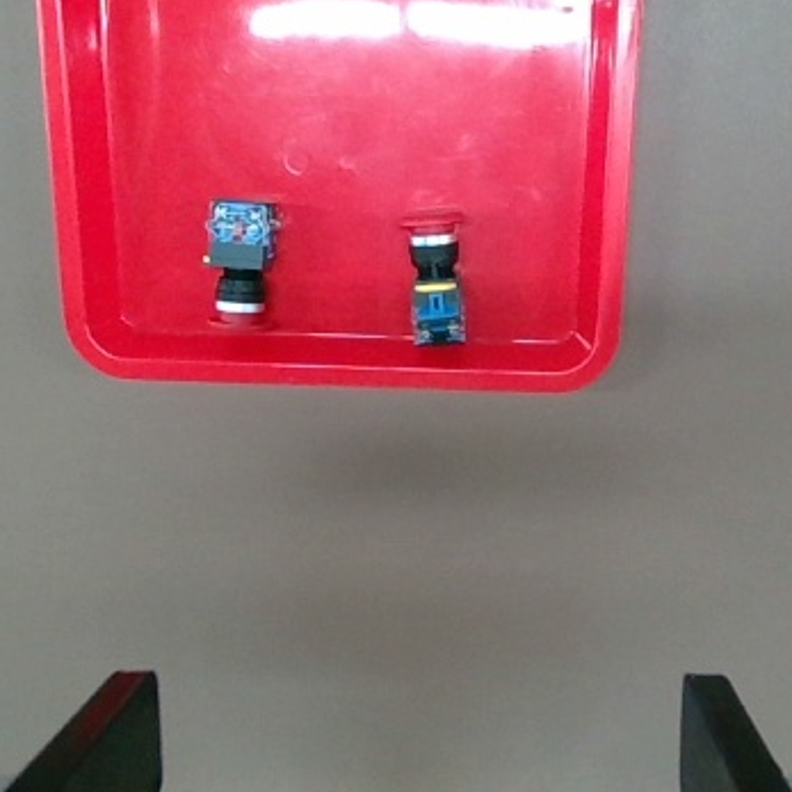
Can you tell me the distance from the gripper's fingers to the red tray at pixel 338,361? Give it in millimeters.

386

